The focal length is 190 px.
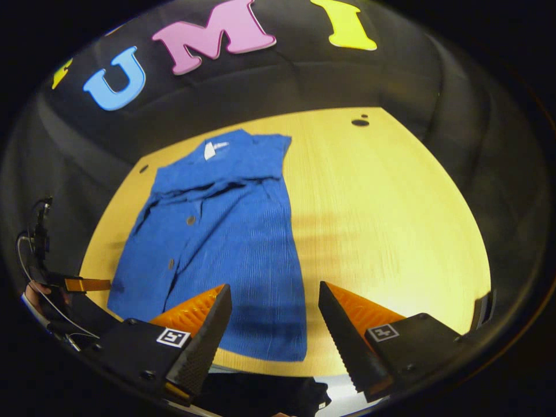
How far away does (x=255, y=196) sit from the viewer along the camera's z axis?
1.107ft

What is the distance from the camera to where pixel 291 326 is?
0.18m

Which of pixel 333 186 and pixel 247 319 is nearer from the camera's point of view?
pixel 247 319

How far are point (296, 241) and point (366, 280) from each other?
0.12 metres

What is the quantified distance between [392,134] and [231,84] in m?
0.53

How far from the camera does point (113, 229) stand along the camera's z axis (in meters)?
0.41

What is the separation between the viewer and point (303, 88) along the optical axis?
1.607ft

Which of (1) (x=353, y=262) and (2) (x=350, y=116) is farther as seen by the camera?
(2) (x=350, y=116)

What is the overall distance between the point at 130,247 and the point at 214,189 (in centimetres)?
25.1

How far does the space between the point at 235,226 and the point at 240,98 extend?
523mm

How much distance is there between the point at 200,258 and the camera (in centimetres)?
26.3

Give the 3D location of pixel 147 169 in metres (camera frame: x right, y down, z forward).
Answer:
(-0.531, -0.185, 0.605)

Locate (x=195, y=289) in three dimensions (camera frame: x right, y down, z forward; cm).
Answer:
(-11.9, 13.4, 22.5)

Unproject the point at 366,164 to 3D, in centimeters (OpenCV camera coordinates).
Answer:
(18.6, -10.4, 34.4)

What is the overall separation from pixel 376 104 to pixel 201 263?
0.78m

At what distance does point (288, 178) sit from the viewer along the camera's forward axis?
1.190ft

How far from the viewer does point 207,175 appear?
0.37 metres

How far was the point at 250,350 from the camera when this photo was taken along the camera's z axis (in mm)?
161

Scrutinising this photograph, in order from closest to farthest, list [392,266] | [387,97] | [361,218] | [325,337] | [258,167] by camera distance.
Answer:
1. [325,337]
2. [392,266]
3. [361,218]
4. [258,167]
5. [387,97]

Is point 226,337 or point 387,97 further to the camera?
point 387,97

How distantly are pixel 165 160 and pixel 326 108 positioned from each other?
2.135ft

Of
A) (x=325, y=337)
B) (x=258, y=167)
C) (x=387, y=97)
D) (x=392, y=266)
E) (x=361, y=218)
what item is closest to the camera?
(x=325, y=337)

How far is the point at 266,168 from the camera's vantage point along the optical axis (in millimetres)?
350
